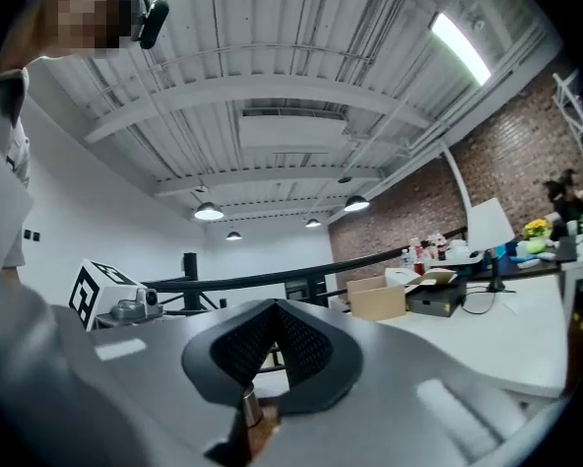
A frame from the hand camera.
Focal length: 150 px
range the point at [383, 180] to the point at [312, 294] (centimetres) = 379
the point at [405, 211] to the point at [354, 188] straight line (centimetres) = 209
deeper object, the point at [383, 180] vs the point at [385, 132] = point at [383, 180]
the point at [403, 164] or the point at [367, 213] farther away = point at [367, 213]
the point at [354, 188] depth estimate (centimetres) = 487
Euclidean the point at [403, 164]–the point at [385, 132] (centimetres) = 117
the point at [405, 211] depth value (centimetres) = 315
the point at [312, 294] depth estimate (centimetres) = 111
